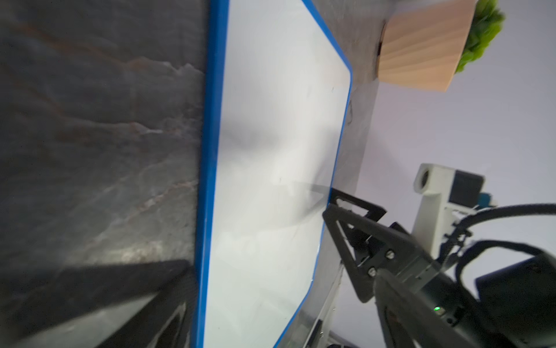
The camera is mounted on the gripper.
(1) How far ahead of your fingertips is the blue-framed whiteboard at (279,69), counting only the way the gripper faces, in centimeters? No need to be exact.
Solution: The forward offset of the blue-framed whiteboard from the gripper's fingertips along the approach axis is 7 centimeters.
(2) Sideways and up-down adjustment to point the claw at the blue-framed whiteboard, in centimeters? No need to be exact.
Solution: Pointing the fingers straight at the blue-framed whiteboard calls for a shift of 0 centimeters left and 9 centimeters up.
